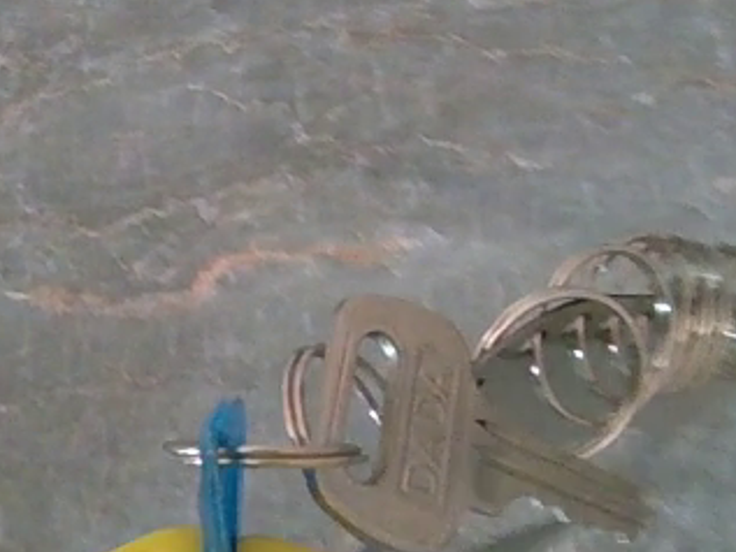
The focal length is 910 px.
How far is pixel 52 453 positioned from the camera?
14.11 inches

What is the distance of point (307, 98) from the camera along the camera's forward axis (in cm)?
35.3

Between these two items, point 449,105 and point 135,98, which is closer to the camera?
point 449,105

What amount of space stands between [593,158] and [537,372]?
7.5 centimetres

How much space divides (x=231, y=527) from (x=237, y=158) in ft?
0.943

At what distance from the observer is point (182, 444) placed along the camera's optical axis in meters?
0.340

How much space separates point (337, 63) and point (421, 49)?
33mm

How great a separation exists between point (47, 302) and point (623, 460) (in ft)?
0.761

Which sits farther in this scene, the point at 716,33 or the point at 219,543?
the point at 716,33

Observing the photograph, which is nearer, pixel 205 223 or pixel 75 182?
pixel 205 223

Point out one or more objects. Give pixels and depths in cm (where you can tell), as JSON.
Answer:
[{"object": "silver key", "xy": [402, 437]}, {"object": "small ring", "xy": [270, 455]}, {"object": "blue key", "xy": [221, 490], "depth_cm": 7.9}, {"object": "grey marbled table", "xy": [66, 38], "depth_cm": 39.8}]

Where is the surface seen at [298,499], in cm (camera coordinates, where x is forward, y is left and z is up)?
(32.2, 2.5, -7.9)

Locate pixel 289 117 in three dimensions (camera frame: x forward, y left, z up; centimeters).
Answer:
(35.4, 3.1, 6.2)

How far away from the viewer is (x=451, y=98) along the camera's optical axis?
1.096 ft

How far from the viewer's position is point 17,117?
0.398 m

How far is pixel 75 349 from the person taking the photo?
14.34 inches

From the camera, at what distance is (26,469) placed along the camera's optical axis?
14.19 inches

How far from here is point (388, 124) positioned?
1.115 feet
